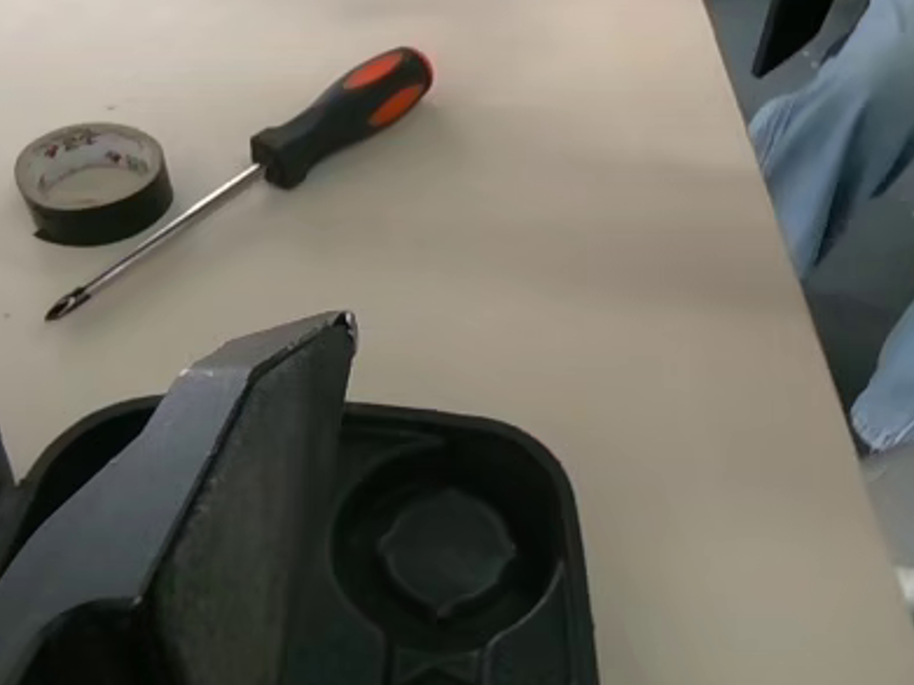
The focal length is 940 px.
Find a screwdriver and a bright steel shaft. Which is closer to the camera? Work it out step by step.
Screwdriver: pixel (386, 85), depth ≈ 39.2 cm
Bright steel shaft: pixel (225, 190), depth ≈ 35.3 cm
Depths: 35.3 < 39.2
Closer: bright steel shaft
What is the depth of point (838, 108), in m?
0.95
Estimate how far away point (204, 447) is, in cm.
6.9
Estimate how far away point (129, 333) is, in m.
0.30
